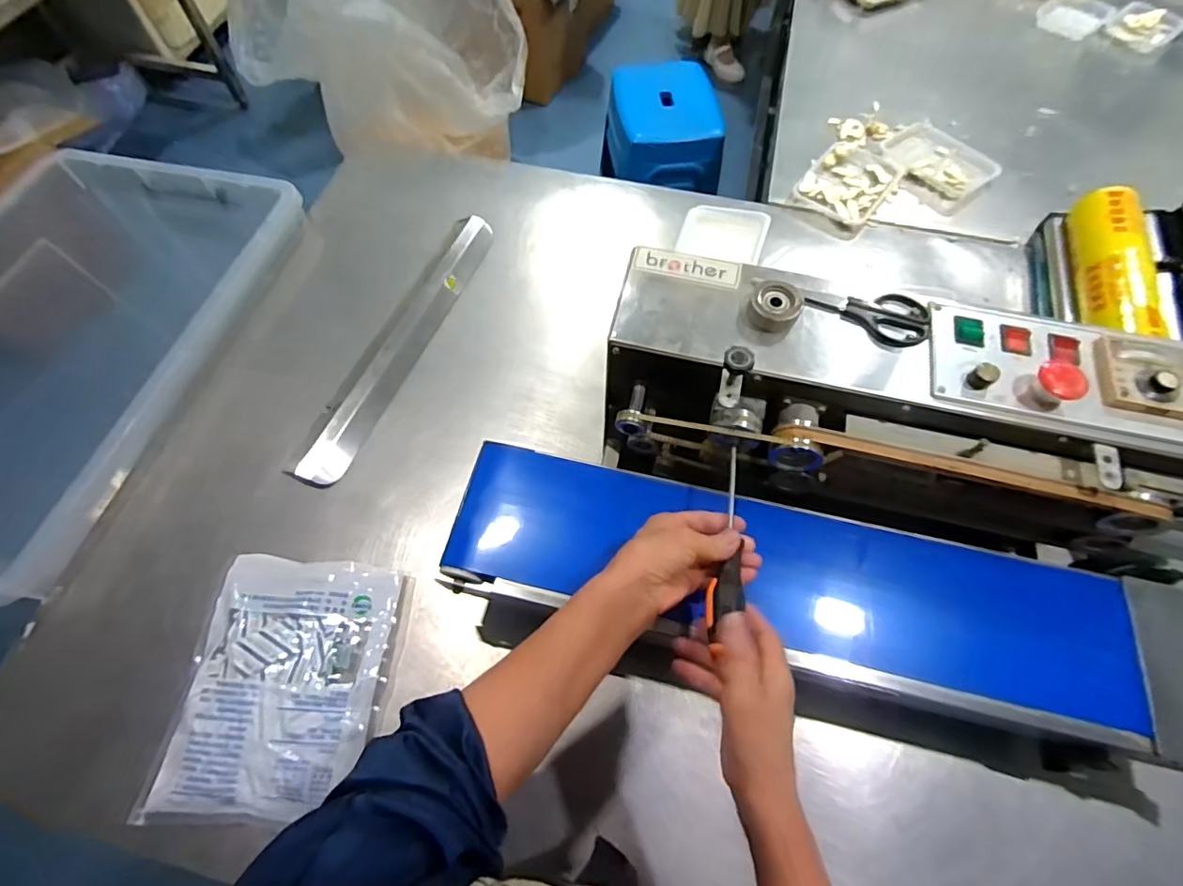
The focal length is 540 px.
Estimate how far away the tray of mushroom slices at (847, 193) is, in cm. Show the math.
Endpoints: (866, 147), (818, 212)
Physical span ≈ 14.6 cm
Span in pixels = √((866 − 818)² + (212 − 147)²) = 81 px
Distance = focal length × physical span / span in pixels = 540 × 14.6 / 81 = 97.3 cm
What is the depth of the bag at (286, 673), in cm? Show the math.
Endpoints: (130, 822), (410, 580)
Physical span ≈ 40.8 cm
Span in pixels = √((410 − 130)² + (822 − 580)²) = 370 px
Distance = focal length × physical span / span in pixels = 540 × 40.8 / 370 = 59.5 cm
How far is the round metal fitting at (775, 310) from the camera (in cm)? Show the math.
Endpoints: (747, 306), (803, 306)
Physical span ≈ 5.3 cm
Span in pixels = 803 − 747 = 56 px
Distance = focal length × physical span / span in pixels = 540 × 5.3 / 56 = 51.1 cm
